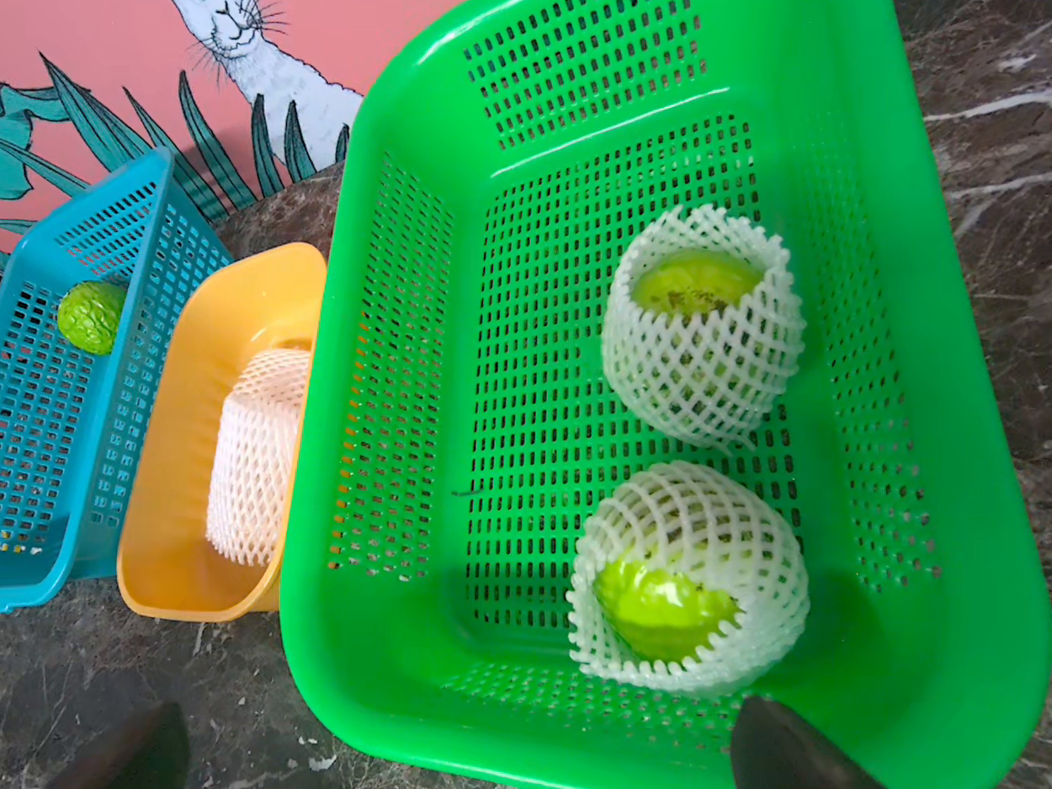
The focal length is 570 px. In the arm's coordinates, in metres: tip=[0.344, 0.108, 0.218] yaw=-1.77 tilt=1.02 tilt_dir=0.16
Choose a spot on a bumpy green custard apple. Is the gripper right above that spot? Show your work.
Bumpy green custard apple: pixel (661, 612)
Going straight down, the gripper lands at: (632, 729)
Error right in the image ≈ 0.017 m
Error up in the image ≈ 0.033 m
Image right, in the arm's axes = (cos(yaw), sin(yaw)) = (cos(-1.77), sin(-1.77)) = (-0.198, -0.980)
Image up, in the arm's axes = (-sin(yaw), cos(yaw)) = (0.980, -0.198)
Move = error right · image right + error up · image up = 0.017 · (-0.198, -0.980) + 0.033 · (0.980, -0.198) = (0.029, -0.023) m
New position = tip + move = (0.344, 0.108) + (0.029, -0.023) = (0.373, 0.085) m
Distance to move = √(0.029² + (-0.023)²) = 0.037 m
Lined up (within 0.02 m)? 0.037 ≥ 0.02, so no
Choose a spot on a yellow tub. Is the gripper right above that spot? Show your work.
Yellow tub: pixel (252, 310)
Going straight down, the gripper lands at: (632, 729)
Error right in the image ≈ -0.288 m
Error up in the image ≈ 0.286 m
Image right, in the arm's axes = (cos(yaw), sin(yaw)) = (cos(-1.77), sin(-1.77)) = (-0.198, -0.980)
Image up, in the arm's axes = (-sin(yaw), cos(yaw)) = (0.980, -0.198)
Move = error right · image right + error up · image up = -0.288 · (-0.198, -0.980) + 0.286 · (0.980, -0.198) = (0.337, 0.226) m
New position = tip + move = (0.344, 0.108) + (0.337, 0.226) = (0.681, 0.334) m
Distance to move = √(0.337² + 0.226²) = 0.406 m
Lined up (within 0.02 m)? 0.406 ≥ 0.02, so no
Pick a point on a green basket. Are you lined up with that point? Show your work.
Green basket: pixel (684, 65)
Going straight down, the gripper lands at: (632, 729)
Error right in the image ≈ 0.064 m
Error up in the image ≈ 0.324 m
Image right, in the arm's axes = (cos(yaw), sin(yaw)) = (cos(-1.77), sin(-1.77)) = (-0.198, -0.980)
Image up, in the arm's axes = (-sin(yaw), cos(yaw)) = (0.980, -0.198)
Move = error right · image right + error up · image up = 0.064 · (-0.198, -0.980) + 0.324 · (0.980, -0.198) = (0.305, -0.127) m
New position = tip + move = (0.344, 0.108) + (0.305, -0.127) = (0.649, -0.019) m
Distance to move = √(0.305² + (-0.127)²) = 0.330 m
Lined up (within 0.02 m)? 0.330 ≥ 0.02, so no
